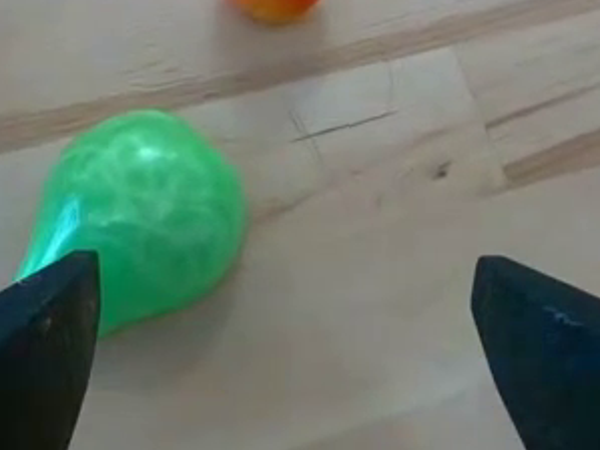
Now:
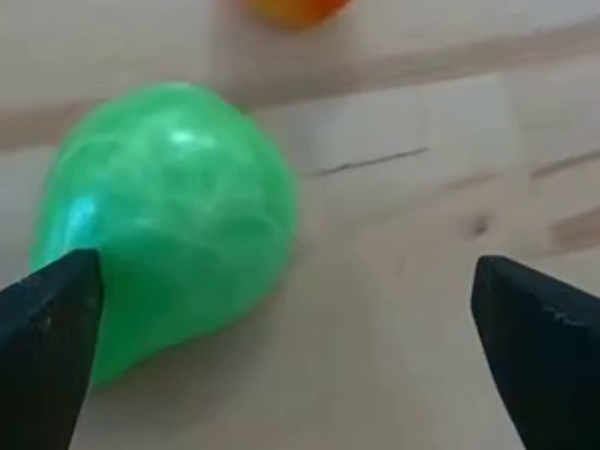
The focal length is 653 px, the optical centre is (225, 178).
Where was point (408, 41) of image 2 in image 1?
[372, 27]
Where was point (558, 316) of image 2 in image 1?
on the gripper
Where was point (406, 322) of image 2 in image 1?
[385, 251]
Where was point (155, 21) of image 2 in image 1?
[166, 29]
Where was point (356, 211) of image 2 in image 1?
[337, 166]
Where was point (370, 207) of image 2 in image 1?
[349, 162]
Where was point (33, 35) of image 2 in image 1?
[71, 48]
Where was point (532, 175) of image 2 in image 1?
[485, 127]
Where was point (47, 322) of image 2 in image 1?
on the gripper
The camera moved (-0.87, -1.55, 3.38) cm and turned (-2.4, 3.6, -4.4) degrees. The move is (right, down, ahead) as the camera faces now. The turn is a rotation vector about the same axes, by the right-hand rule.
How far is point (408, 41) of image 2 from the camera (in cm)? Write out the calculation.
Match in image 1: (372, 27)
Lens distortion: small
Corrected for the turn = (372, 27) rotated by (2.4, -3.6, 4.4) degrees = (343, 10)
Shift in x = 343 - 408 = -65 px
Pixels from centre = 343 - 225 = 118 px
Depth = (focal length × move right - pixels from centre × move ahead) / shift = (653 × (-0.87) - 118 × 3.38) / (-65) = (-568.11 - 398.84) / (-65) = -966.95 / (-65) = 14.9 cm
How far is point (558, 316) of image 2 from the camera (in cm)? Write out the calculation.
Match in image 1: it moves with the camera, so can't triangulate
Depth ≈ 8.2 cm
